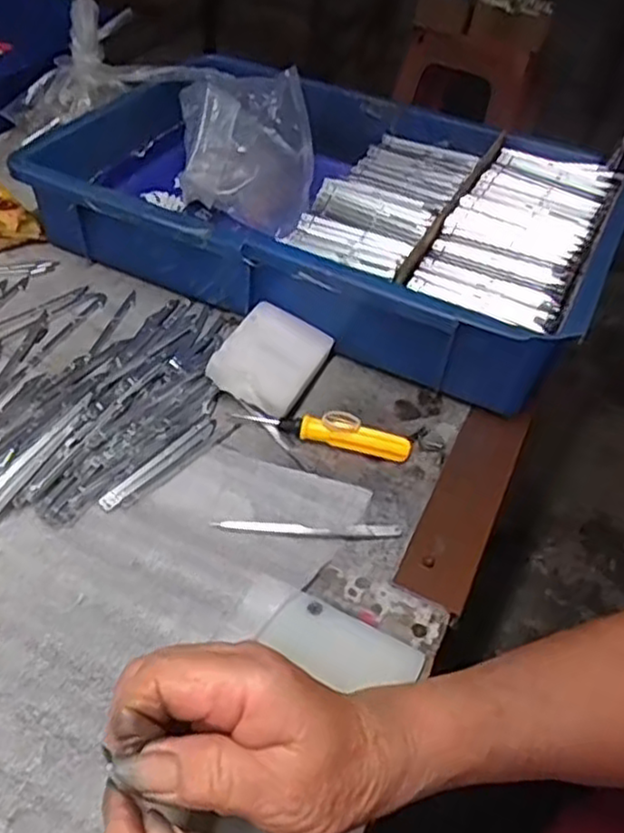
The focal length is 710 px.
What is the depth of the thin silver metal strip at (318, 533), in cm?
41.0
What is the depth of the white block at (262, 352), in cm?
49.3
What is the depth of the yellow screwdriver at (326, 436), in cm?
45.9
